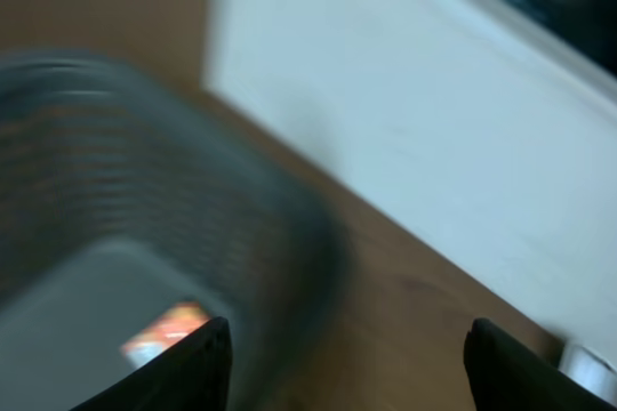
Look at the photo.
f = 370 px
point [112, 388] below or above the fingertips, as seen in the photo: below
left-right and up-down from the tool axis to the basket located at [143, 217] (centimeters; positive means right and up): -24.5, -13.6
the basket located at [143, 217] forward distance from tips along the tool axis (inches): 12.6
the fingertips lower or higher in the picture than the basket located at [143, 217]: lower
